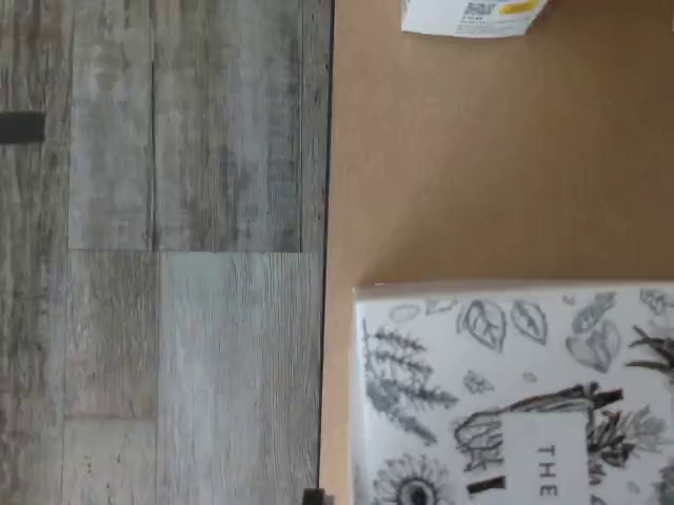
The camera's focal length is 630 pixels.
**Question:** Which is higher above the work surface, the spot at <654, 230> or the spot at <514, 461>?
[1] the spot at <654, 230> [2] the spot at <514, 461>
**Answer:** 2

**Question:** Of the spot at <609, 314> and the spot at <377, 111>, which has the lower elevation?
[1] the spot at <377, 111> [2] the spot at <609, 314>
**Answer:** 1

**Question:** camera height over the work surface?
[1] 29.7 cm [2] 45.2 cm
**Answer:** 1

